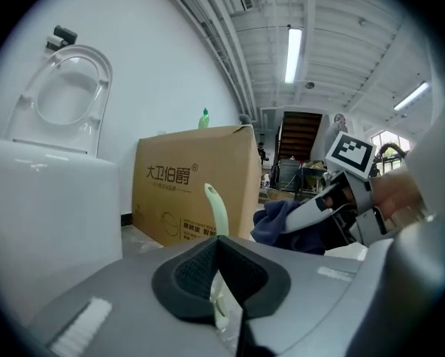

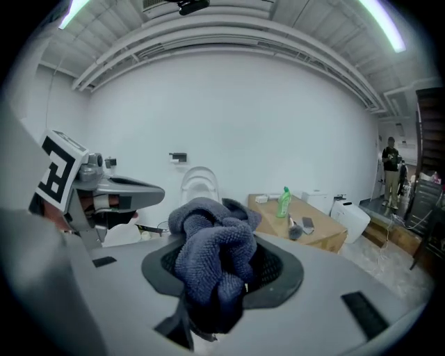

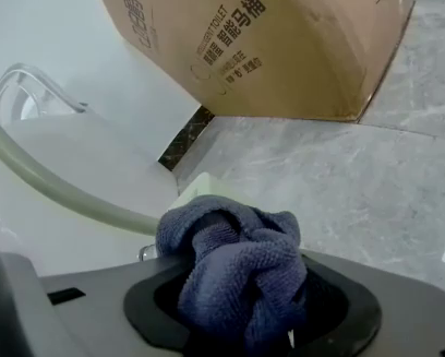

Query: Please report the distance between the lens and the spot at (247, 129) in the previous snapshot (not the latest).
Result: Approx. 103 cm
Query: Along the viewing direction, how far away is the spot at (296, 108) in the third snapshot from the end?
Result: Approx. 247 cm
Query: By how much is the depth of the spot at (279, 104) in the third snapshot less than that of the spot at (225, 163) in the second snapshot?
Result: 83 cm
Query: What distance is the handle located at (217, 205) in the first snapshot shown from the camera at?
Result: Approx. 19 cm
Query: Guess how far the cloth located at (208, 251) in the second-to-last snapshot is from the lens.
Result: Approx. 7 cm
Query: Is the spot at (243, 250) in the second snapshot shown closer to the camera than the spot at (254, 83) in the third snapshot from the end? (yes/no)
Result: Yes
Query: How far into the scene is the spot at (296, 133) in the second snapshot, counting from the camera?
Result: Approx. 103 cm
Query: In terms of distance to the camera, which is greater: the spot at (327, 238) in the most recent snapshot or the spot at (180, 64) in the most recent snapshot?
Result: The spot at (180, 64) in the most recent snapshot
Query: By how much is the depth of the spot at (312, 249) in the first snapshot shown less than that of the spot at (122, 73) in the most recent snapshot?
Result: 56 cm
